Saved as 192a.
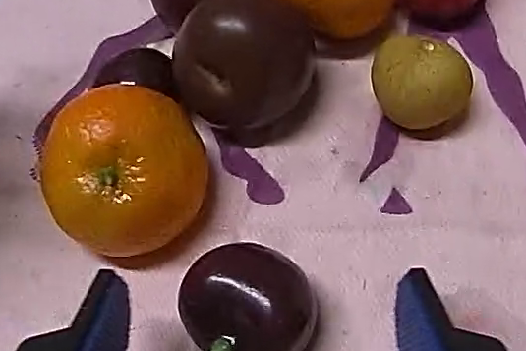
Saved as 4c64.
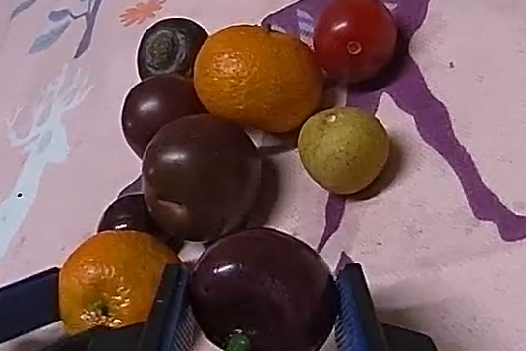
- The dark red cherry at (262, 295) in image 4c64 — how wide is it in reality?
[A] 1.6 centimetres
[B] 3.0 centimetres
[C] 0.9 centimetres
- B
